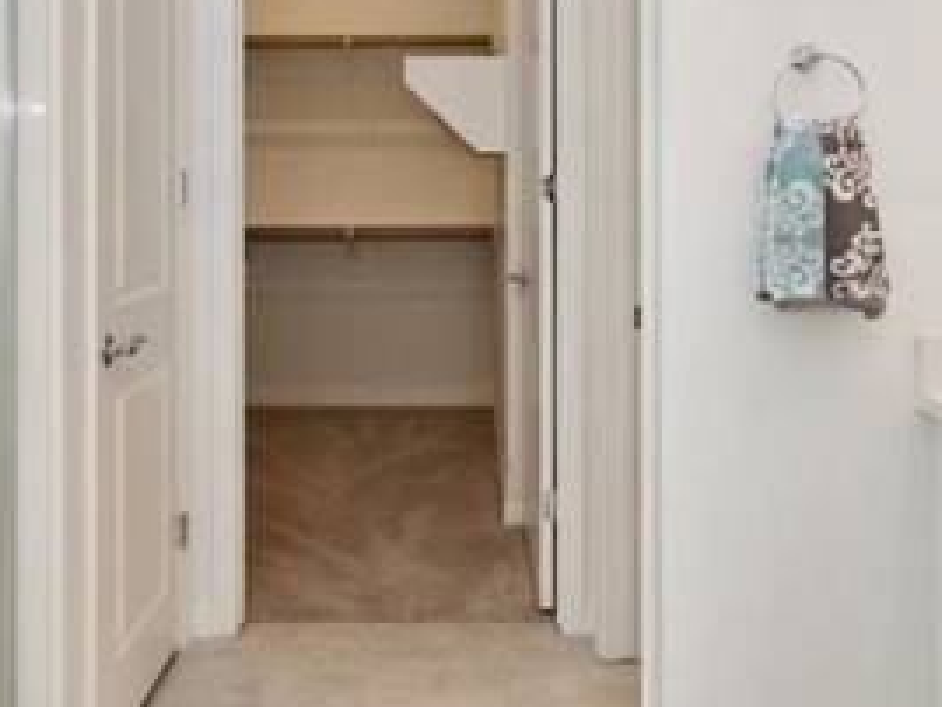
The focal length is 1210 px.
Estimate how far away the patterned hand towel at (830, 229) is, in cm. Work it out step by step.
Edge pixels: (822, 118), (822, 306)
Real span: about 30.4 cm
Span in the image = 306 - 118 = 188 px
Distance = focal length * real span / span in the image = 1210 * 30.4 / 188 = 195.7 cm
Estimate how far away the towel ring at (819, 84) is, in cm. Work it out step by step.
Edge pixels: (772, 89), (867, 89)
Real span: about 16.2 cm
Span in the image = 867 - 772 = 95 px
Distance = focal length * real span / span in the image = 1210 * 16.2 / 95 = 206.3 cm
